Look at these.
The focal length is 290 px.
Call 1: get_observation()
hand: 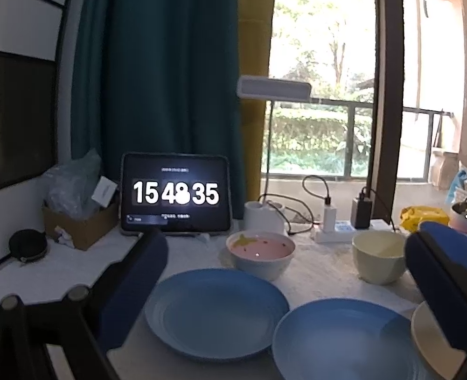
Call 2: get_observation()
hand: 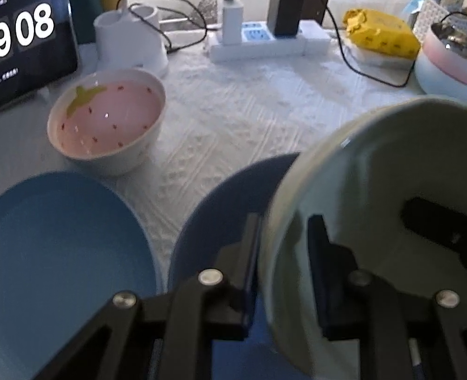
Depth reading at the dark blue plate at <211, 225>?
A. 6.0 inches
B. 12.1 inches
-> A
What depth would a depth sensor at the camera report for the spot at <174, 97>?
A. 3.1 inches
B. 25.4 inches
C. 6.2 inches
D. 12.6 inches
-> D
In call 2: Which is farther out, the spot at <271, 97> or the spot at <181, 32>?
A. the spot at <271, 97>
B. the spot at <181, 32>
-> B
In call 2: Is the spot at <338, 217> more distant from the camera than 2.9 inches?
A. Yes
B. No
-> A
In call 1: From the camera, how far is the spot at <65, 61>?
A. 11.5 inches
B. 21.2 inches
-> B
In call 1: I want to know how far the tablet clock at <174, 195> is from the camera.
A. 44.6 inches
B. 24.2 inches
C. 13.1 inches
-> B
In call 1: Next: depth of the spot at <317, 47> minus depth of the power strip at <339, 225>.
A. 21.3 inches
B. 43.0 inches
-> B
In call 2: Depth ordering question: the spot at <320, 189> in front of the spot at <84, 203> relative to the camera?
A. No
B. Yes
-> B
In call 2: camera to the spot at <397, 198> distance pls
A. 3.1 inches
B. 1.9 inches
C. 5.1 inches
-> C
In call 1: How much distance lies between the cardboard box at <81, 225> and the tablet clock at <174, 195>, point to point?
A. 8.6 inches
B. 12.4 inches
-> A
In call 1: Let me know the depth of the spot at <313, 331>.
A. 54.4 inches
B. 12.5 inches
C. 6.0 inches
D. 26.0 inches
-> B
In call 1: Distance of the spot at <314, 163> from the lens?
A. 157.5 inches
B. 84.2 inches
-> B
